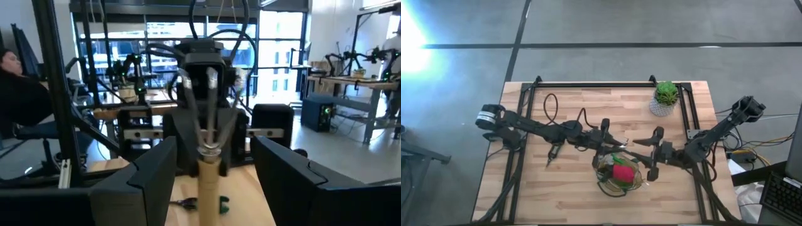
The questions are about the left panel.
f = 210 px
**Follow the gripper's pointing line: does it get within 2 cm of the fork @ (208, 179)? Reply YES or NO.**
NO

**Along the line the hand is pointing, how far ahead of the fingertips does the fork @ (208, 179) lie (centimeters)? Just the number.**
2.0

